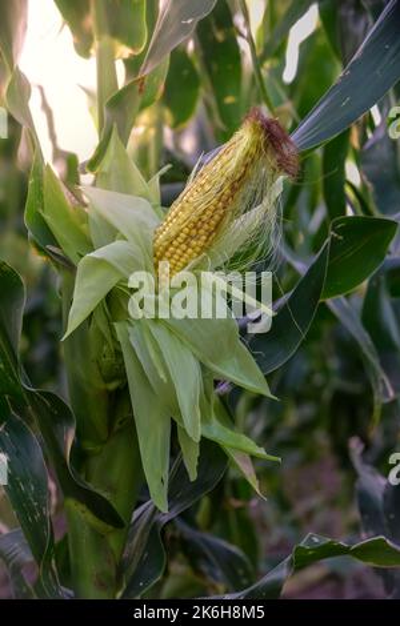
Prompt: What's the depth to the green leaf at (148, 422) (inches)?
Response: 46.5 in

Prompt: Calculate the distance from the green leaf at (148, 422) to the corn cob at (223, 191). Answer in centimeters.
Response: 20.2 cm

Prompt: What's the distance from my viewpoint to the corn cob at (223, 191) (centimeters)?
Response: 119.0 cm

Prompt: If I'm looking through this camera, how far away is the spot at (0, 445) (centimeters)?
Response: 129.7 cm

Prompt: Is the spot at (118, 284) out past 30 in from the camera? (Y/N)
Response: Y

